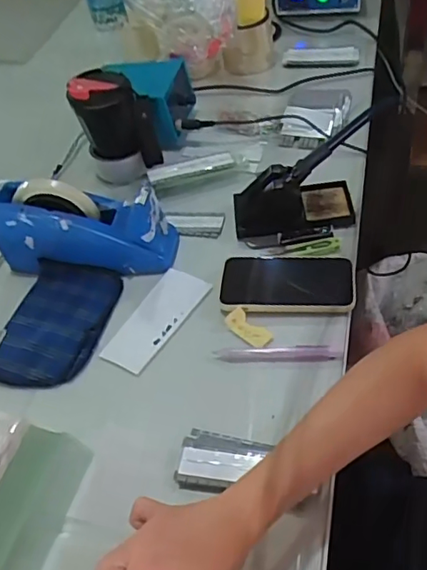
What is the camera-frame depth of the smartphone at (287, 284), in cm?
66.0
